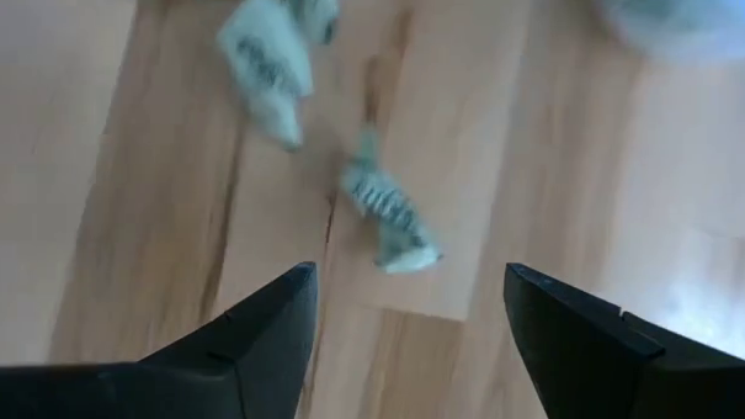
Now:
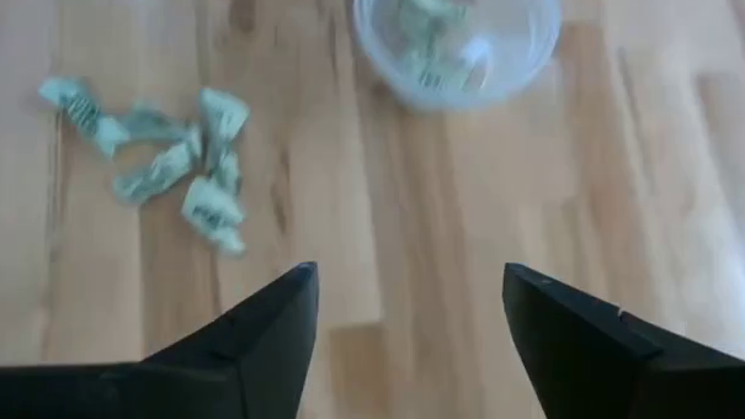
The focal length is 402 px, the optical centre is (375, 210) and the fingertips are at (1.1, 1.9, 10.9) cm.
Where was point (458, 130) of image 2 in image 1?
[656, 85]
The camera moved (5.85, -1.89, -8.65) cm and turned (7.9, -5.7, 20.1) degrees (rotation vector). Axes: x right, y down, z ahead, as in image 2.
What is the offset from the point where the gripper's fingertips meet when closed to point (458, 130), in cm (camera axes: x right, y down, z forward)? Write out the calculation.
In image 1: (656, 85)
Lens distortion: small
Without the rotation = (656, 85) rotated by (-7.9, 5.7, -20.1) degrees = (649, 40)
Disparity in x = 649 - 458 = 191 px
Pixels from centre = 649 - 375 = 274 px
Depth = (focal length * move right - pixels from centre * move ahead) / disparity = (402 * 5.85 - 274 * (-8.65)) / 191 = (2351.7 - (-2370.1)) / 191 = 4721.8 / 191 = 24.7 cm
Right of the camera = (x - centre x) * depth / focal length = (458 - 375) * 24.7 / 402 = 5.1 cm
Down from the camera = (y - centre y) * depth / focal length = (130 - 210) * 24.7 / 402 = -4.9 cm
Offset = (right, down, depth) - fingertips = (5.1, -4.9, 24.7) - (1.1, 1.9, 10.9) = (4.0, -6.8, 13.8) cm
Is that point where the fingertips would close? no
